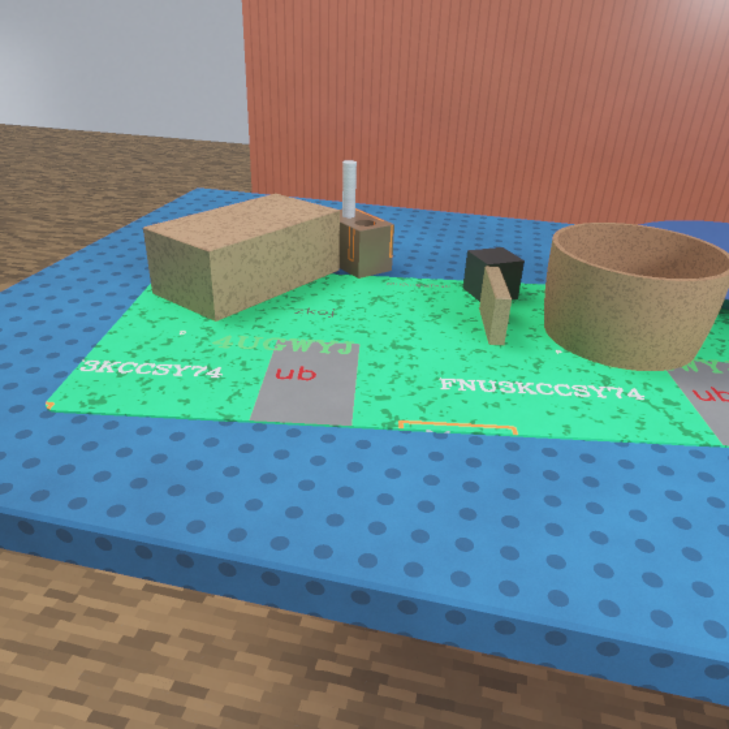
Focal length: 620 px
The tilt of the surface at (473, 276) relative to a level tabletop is 90°.
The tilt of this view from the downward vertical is 60°.
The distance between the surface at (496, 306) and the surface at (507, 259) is 3.4 inches.
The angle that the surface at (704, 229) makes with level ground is 27°.
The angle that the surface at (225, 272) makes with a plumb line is 0°.
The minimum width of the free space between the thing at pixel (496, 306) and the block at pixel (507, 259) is 0.5 inches.
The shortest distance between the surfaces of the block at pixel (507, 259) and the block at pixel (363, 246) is 2.7 inches.
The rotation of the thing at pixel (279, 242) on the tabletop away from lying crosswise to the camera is 52°.
